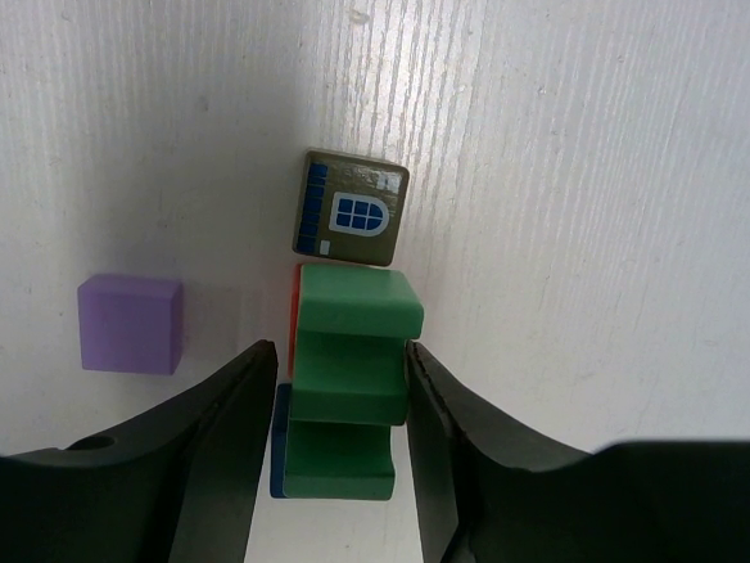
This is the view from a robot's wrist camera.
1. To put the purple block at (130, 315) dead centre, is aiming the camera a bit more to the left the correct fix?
Yes
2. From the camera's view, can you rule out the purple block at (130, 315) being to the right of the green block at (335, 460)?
Yes
